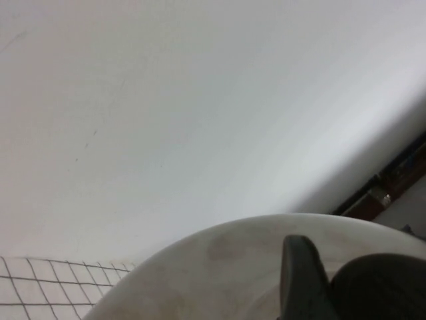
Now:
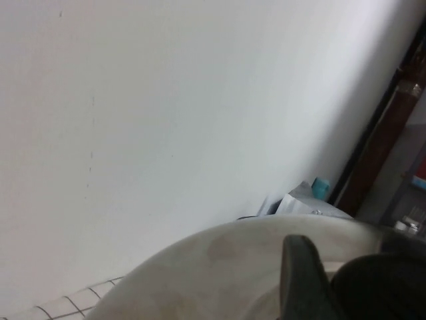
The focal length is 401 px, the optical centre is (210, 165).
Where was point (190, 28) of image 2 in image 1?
[233, 60]
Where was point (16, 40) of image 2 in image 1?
[88, 0]
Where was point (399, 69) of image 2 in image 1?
[377, 176]
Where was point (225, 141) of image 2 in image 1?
[214, 173]
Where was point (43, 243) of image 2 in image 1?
[11, 196]
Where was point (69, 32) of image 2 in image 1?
[135, 15]
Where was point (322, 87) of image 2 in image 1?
[312, 163]
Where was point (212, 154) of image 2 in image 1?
[196, 180]
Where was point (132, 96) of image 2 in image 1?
[157, 96]
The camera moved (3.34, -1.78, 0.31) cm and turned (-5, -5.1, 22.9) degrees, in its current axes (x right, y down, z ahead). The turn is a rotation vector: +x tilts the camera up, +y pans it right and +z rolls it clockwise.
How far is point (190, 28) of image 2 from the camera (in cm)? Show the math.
Match in image 1: (233, 60)
Lens distortion: small
Without the rotation = (233, 60) rotated by (5, 5.1, -22.9) degrees = (218, 14)
Shift in x = 218 - 190 = 28 px
Pixels from centre = 218 - 210 = 8 px
Depth = (focal length * move right - pixels from centre * move ahead) / shift = (401 * 3.34 - 8 * 0.31) / 28 = (1339.34 - 2.48) / 28 = 1336.86 / 28 = 47.7 cm
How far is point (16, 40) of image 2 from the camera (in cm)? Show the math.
Match in image 1: (88, 0)
Lens distortion: small
Without the rotation = (88, 0) rotated by (5, 5.1, -22.9) degrees = (61, 19)
Shift in x = 61 - 16 = 45 px
Pixels from centre = 61 - 210 = -149 px
Depth = (focal length * move right - pixels from centre * move ahead) / shift = (401 * 3.34 - (-149) * 0.31) / 45 = (1339.34 - (-46.19)) / 45 = 1385.53 / 45 = 30.8 cm
